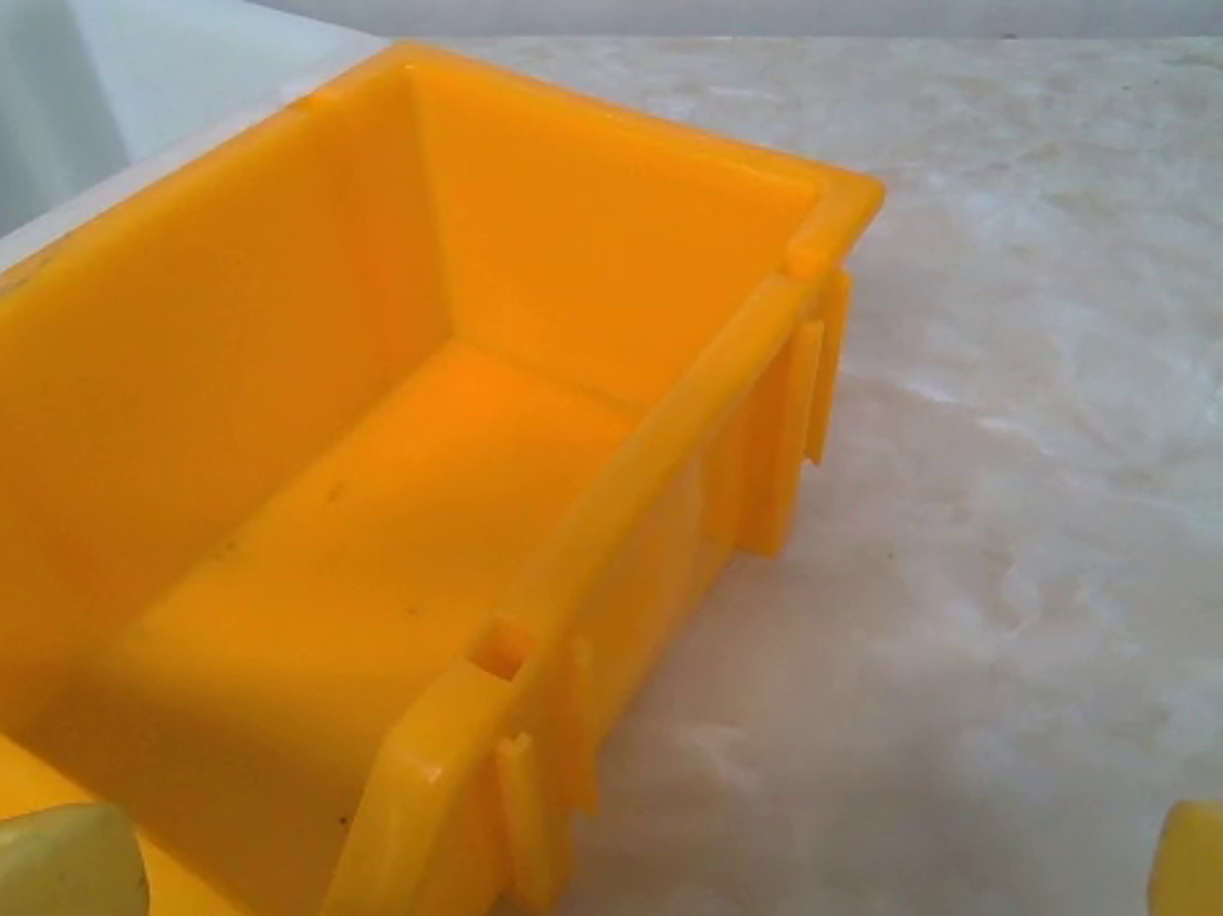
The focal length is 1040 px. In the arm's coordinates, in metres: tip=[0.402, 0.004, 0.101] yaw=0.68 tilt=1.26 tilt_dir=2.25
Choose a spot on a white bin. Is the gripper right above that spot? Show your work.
White bin: pixel (3, 106)
Where the gripper would land: below the image
Error right in the image ≈ -0.172 m
Error up in the image ≈ 0.225 m
Image right, in the arm's axes = (cos(yaw), sin(yaw)) = (cos(0.68), sin(0.68)) = (0.778, 0.629)
Image up, in the arm's axes = (-sin(yaw), cos(yaw)) = (-0.629, 0.778)
Move = error right * image right + error up * image up = -0.172 * (0.778, 0.629) + 0.225 * (-0.629, 0.778) = (-0.275, 0.067) m
Target = tip + move = (0.402, 0.004) + (-0.275, 0.067) = (0.127, 0.071) m
Distance to move = sqrt((-0.275)^2 + 0.067^2) = 0.283 m
Lined up (within 0.02 m)? 0.283 >= 0.02, so no
